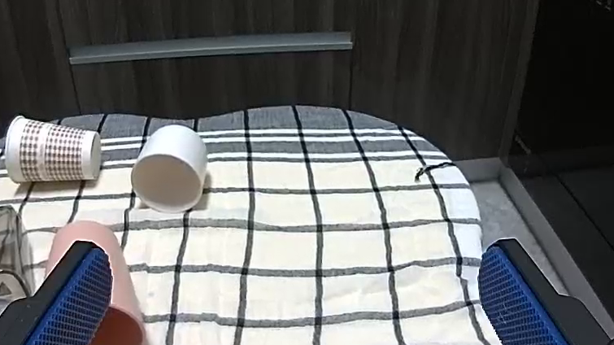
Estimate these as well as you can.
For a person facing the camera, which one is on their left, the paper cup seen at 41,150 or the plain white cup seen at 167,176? the plain white cup
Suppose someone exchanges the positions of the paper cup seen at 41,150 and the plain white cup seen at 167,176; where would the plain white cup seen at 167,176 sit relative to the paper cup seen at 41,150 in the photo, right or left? left
